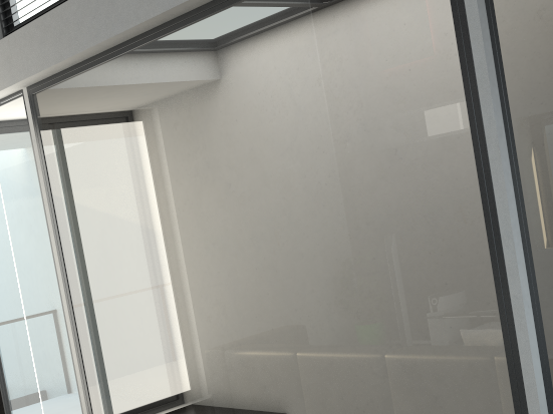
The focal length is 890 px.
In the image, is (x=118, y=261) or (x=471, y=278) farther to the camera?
(x=118, y=261)

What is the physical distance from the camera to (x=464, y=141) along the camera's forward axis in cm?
349

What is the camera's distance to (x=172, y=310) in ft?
16.2

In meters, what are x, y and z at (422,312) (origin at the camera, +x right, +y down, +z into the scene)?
(0.60, 0.44, 3.73)

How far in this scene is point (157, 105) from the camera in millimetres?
4797

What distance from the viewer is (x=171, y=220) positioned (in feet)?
15.9

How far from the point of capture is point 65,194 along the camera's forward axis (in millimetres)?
5583

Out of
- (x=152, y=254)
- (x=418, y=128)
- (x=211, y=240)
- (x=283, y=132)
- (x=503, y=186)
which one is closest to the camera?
(x=503, y=186)

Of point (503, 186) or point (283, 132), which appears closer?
point (503, 186)

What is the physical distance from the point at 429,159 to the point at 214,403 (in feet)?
6.41

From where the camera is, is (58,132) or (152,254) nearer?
(152,254)

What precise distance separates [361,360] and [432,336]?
1.36 feet

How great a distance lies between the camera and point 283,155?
418 cm

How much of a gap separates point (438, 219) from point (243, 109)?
1185 millimetres

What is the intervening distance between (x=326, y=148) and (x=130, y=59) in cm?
148

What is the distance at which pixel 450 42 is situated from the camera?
11.4 ft

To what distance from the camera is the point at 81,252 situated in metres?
5.54

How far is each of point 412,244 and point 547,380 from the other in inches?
29.1

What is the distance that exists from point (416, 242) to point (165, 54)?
5.85 feet

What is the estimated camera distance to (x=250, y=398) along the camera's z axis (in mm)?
4571

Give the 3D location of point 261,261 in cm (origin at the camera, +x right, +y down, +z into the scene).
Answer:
(-7, 27, 438)

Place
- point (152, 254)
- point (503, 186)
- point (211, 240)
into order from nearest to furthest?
point (503, 186), point (211, 240), point (152, 254)

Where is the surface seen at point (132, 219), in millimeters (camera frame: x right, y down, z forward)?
(-828, 68, 5097)
